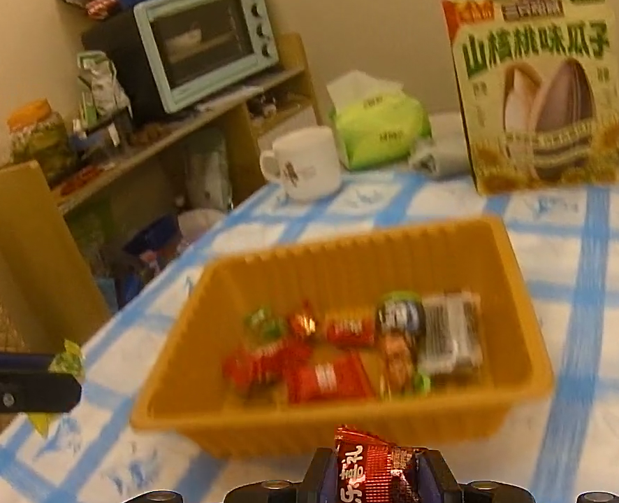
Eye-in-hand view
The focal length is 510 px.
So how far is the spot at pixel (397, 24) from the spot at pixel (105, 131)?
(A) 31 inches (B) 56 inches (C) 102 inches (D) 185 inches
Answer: A
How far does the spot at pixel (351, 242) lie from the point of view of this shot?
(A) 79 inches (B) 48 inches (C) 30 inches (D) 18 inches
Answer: D
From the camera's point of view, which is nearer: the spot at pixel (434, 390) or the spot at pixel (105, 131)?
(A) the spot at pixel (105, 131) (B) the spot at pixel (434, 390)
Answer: B
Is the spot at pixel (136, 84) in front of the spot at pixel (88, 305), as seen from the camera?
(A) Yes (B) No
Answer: B
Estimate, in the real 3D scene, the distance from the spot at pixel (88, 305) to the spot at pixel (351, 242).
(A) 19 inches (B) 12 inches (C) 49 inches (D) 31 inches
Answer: D
